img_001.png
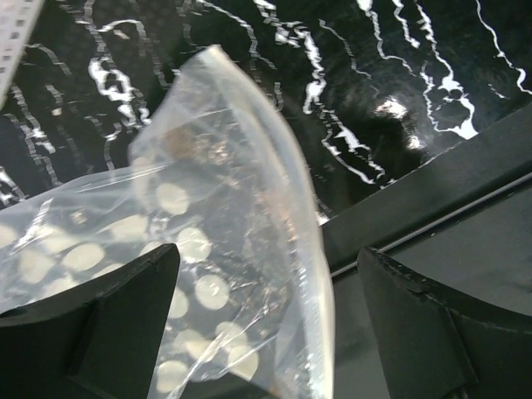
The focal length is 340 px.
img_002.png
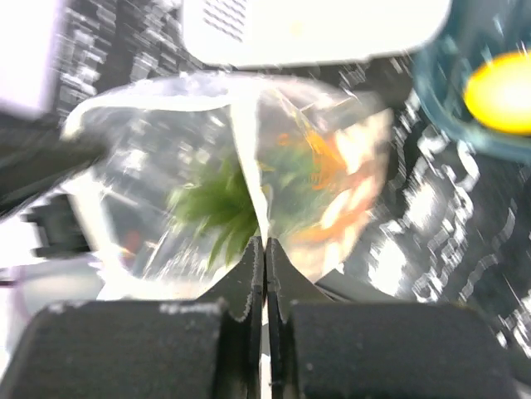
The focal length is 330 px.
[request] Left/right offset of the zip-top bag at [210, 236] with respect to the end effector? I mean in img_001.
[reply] About 4.7 cm to the left.
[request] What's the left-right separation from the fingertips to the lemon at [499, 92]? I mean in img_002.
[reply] It's 22.0 cm to the right.
